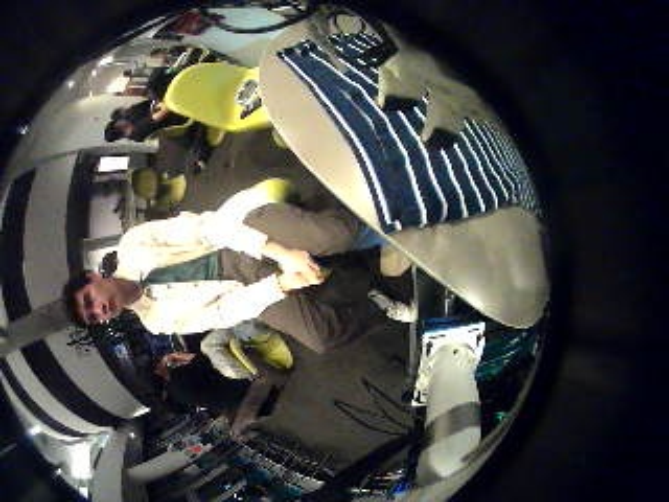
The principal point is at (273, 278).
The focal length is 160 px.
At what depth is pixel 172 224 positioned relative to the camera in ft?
1.591

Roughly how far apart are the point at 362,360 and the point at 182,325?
1183mm

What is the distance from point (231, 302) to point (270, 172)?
1.079m

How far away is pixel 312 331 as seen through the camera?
0.489m

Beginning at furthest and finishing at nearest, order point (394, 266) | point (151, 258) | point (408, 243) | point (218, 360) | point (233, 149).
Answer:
point (233, 149), point (218, 360), point (394, 266), point (151, 258), point (408, 243)

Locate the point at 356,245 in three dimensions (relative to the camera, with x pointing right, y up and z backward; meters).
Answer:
(0.291, 0.114, -0.499)

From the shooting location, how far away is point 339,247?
1.637 ft

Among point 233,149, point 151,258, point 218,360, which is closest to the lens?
point 151,258

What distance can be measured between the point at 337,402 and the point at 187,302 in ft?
2.020

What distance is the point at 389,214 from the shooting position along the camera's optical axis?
14.6 cm

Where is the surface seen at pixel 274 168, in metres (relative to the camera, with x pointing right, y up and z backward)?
(0.017, 0.859, -1.066)

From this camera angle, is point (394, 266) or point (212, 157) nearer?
point (394, 266)

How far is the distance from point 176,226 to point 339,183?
530 mm

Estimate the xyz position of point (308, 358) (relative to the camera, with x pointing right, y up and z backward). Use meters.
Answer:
(0.317, -0.717, -1.283)

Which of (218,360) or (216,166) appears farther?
(216,166)

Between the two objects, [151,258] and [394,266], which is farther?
[394,266]

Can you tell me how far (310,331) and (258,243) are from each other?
1.101 ft

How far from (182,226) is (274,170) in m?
0.941

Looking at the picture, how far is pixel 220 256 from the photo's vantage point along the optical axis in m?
0.592

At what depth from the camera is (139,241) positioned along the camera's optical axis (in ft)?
1.452

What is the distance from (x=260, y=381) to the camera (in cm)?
98.0

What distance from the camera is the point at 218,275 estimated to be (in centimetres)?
59.7

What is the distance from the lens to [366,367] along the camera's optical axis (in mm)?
960
